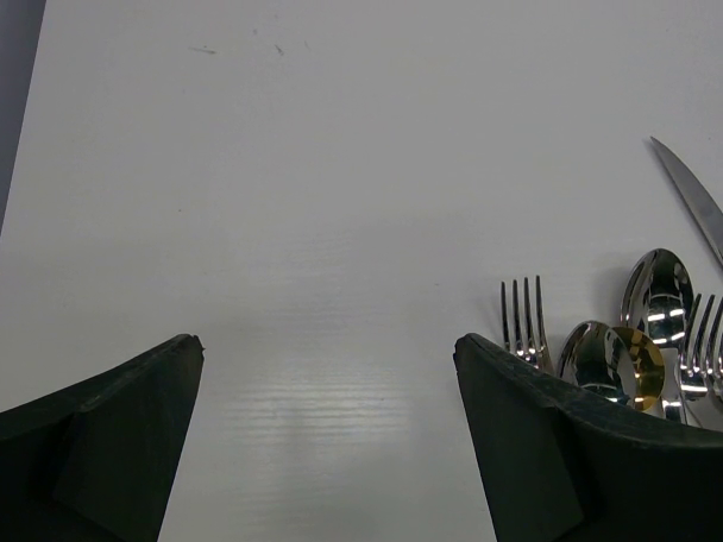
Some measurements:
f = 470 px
The silver knife seen at <697, 199>, left or right of the fingertips, and how much?
1) right by 9 inches
2) left by 9 inches
1)
The gripper tips — how far from the fork seen at <530, 350>?
1) 6 inches
2) 4 inches
3) 10 inches
1)
If the hand keeps moving straight where it points, how far until the fingertips are level with the silver knife seen at <697, 199>?
1) 5 inches
2) 4 inches
1)
